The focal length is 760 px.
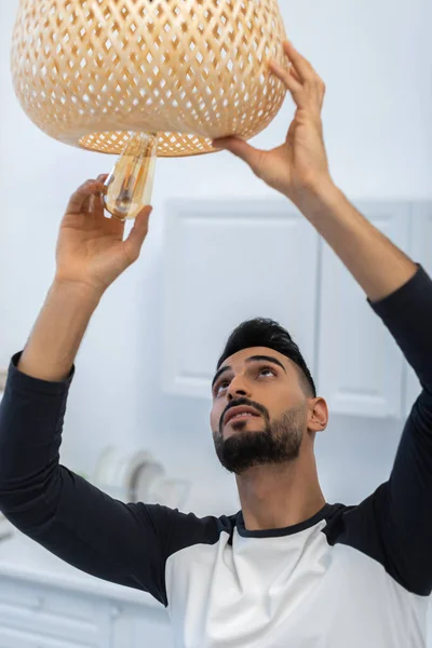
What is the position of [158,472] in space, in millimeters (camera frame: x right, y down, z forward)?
(-199, 511, 2615)

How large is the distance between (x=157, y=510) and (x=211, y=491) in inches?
53.4

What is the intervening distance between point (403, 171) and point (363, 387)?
73 centimetres

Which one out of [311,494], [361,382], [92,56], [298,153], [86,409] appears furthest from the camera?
[86,409]

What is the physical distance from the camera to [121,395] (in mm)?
2836

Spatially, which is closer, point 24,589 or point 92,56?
point 92,56

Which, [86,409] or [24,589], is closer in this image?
[24,589]

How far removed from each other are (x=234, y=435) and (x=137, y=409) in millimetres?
1564

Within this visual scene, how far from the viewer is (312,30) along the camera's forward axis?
8.34 ft

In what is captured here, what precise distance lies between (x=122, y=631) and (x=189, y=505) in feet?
1.88

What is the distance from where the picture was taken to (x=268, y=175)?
877mm

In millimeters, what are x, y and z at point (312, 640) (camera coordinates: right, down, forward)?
(138, 452, 1082)

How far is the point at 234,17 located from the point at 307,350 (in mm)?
1656

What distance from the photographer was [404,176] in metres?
2.42

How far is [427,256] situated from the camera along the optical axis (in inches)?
82.8

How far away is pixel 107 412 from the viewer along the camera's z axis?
113 inches

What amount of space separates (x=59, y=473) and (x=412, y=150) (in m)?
1.69

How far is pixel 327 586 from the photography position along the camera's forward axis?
1.13 meters

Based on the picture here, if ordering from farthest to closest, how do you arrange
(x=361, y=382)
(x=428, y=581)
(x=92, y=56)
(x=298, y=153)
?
(x=361, y=382), (x=428, y=581), (x=298, y=153), (x=92, y=56)

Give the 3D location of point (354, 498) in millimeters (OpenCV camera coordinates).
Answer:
(454, 571, 2484)

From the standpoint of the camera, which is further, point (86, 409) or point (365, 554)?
point (86, 409)

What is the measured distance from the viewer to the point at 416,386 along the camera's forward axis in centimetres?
214

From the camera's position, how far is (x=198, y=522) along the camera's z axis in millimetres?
1353
